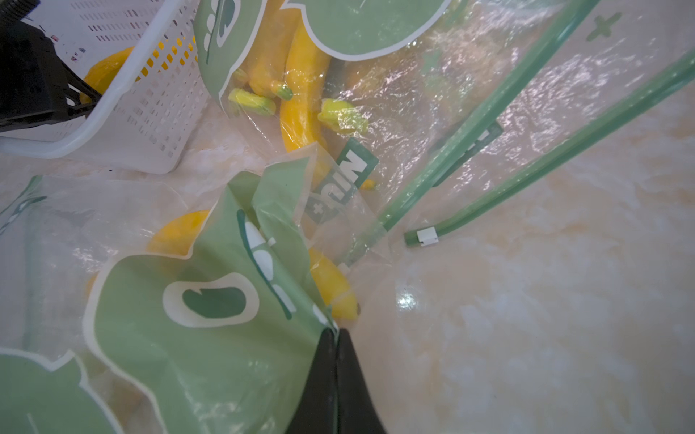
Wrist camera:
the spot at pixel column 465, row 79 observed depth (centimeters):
13.8
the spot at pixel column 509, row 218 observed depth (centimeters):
19.8
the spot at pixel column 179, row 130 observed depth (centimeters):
27.9
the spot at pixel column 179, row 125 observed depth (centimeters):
27.7
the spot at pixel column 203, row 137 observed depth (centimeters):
30.2
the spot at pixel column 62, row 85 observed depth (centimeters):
21.3
